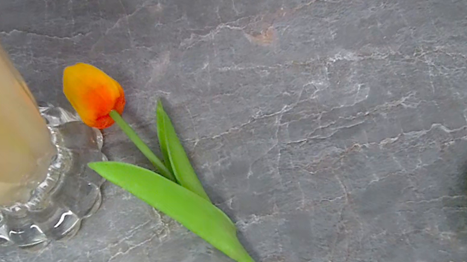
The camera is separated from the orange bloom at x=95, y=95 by 25.3 centimeters.
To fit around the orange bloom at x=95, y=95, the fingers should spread 3.9 centimeters.
